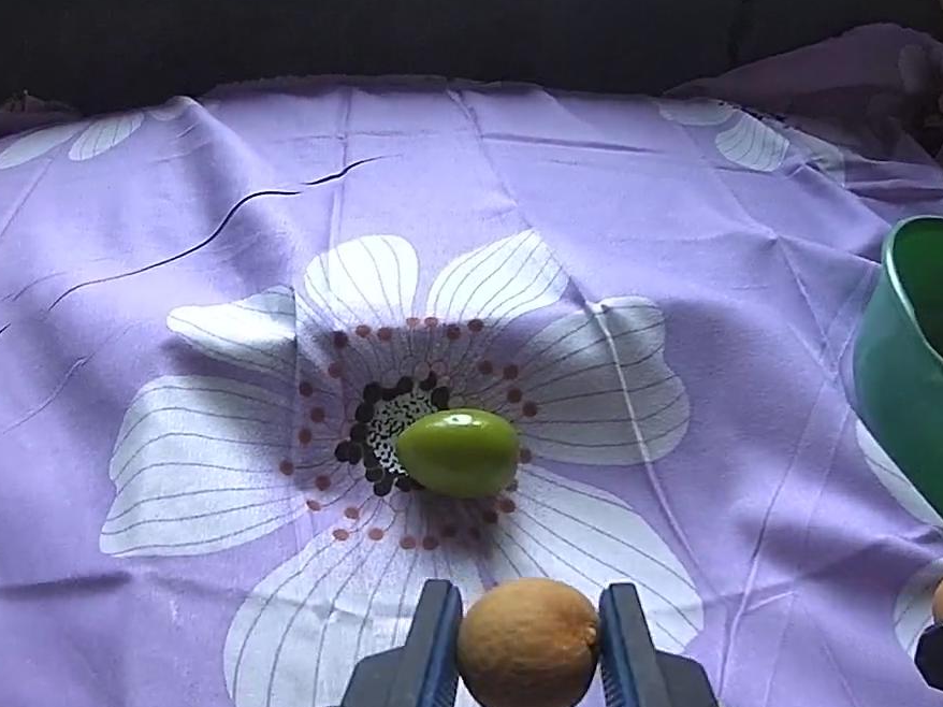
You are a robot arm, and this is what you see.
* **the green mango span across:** 31 millimetres
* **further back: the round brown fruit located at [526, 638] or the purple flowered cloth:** the purple flowered cloth
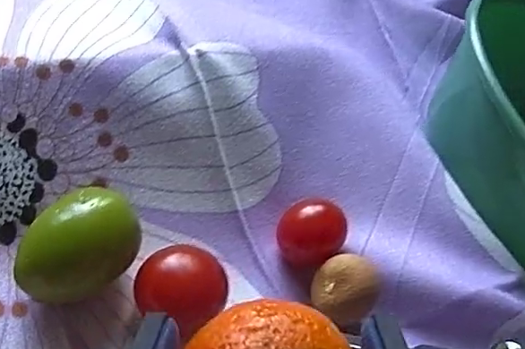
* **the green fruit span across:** 31 millimetres
